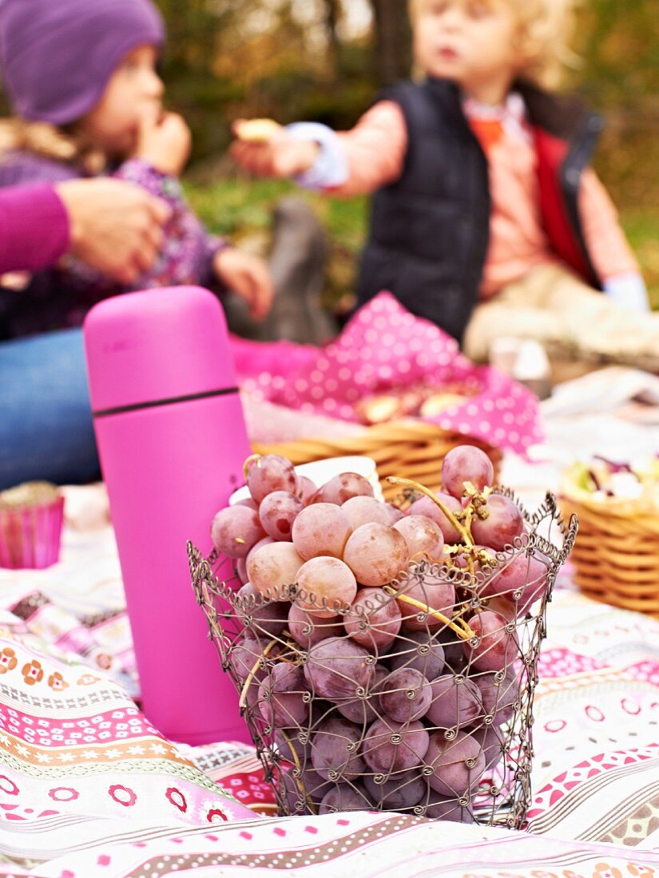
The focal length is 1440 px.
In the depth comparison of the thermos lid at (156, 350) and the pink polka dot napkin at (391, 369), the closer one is the thermos lid.
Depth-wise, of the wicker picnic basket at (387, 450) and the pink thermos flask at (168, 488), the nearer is the pink thermos flask.
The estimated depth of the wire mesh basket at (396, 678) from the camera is 65.4cm.
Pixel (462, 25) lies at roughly 174.9cm from the camera.
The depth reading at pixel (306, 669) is 65.9cm.
